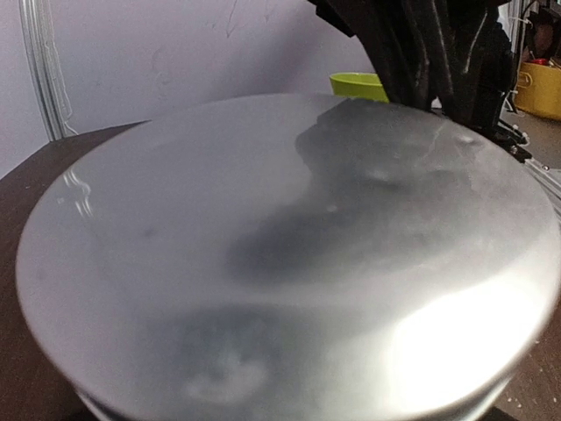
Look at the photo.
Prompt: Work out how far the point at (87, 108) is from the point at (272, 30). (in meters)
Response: about 0.411 m

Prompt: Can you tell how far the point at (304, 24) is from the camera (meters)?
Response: about 0.453 m

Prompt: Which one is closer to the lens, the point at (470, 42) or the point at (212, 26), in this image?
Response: the point at (470, 42)

